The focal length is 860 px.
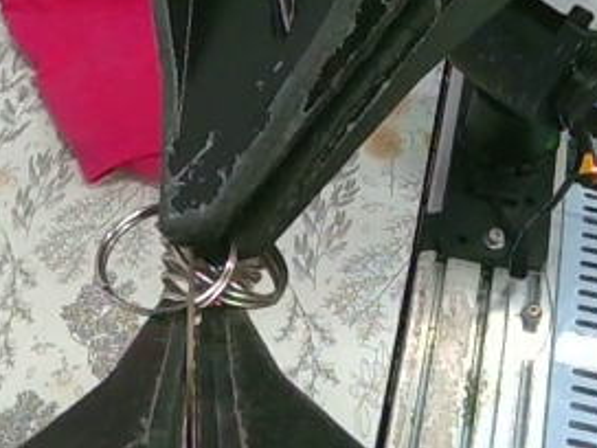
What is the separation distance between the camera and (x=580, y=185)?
614 millimetres

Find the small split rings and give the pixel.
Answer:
[211, 284]

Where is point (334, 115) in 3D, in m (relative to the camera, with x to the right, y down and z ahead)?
(0.005, -0.017, 0.138)

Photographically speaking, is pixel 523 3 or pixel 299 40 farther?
pixel 523 3

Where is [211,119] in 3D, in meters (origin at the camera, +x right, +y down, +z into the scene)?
(-0.014, -0.017, 0.138)

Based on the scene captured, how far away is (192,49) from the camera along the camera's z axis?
147 millimetres

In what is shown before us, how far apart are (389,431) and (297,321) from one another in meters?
0.089

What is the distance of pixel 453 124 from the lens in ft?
2.077

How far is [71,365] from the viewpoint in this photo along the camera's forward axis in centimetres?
53.4

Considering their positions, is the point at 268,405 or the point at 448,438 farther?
the point at 448,438

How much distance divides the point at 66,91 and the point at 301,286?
0.231 m

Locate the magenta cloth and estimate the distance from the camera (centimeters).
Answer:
[86, 29], 65.0 centimeters

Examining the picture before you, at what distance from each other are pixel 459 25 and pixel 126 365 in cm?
8.0

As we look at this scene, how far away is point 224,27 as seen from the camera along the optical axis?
145mm

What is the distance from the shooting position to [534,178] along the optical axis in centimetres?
60.1

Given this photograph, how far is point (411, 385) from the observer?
0.536 metres

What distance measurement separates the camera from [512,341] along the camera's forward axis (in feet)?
1.814

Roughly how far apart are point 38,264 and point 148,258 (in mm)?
76

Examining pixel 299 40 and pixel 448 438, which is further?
pixel 448 438
